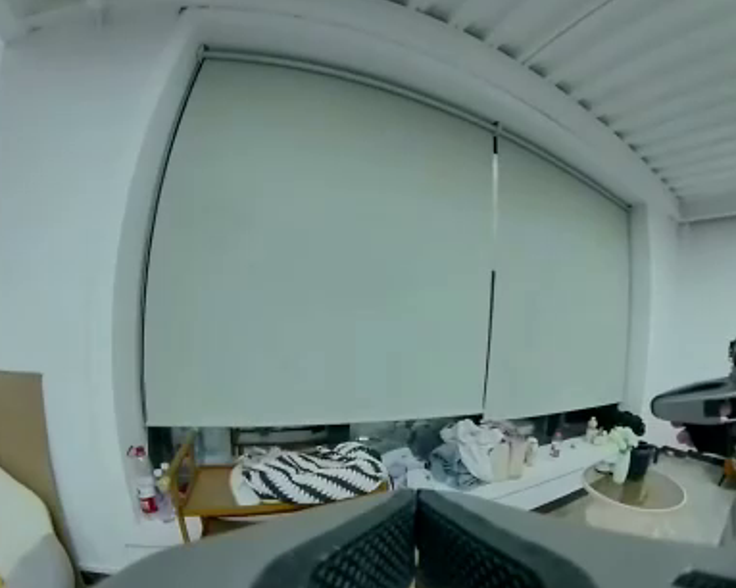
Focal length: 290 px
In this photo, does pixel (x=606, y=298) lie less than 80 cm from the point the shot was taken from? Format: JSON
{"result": false}
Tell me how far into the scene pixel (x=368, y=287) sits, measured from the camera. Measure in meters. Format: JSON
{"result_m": 1.402}
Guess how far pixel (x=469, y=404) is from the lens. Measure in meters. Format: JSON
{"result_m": 1.494}
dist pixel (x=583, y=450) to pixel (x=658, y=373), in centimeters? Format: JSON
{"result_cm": 120.6}
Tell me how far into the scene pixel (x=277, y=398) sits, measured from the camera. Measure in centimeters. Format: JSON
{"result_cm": 124.0}
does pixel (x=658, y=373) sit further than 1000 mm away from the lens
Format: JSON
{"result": true}
